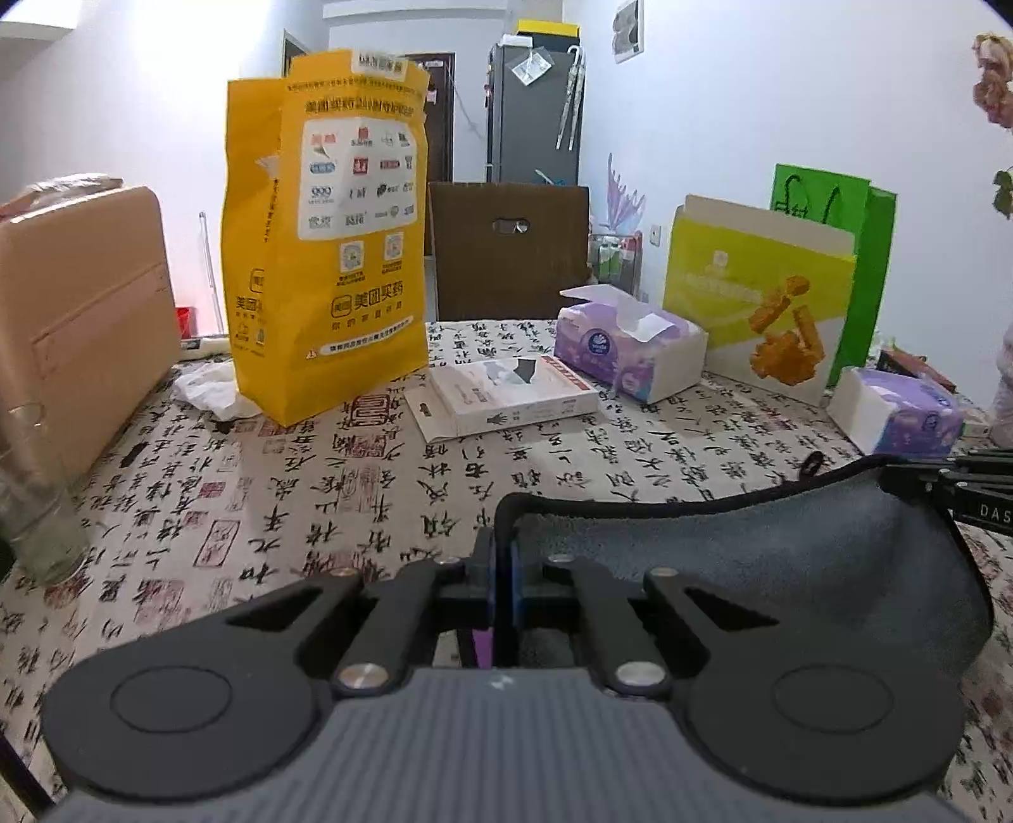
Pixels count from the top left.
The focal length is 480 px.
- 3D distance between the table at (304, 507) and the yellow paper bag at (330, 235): 20cm
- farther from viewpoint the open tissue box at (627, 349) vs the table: the open tissue box
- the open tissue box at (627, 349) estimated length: 16cm
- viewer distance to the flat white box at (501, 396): 40cm
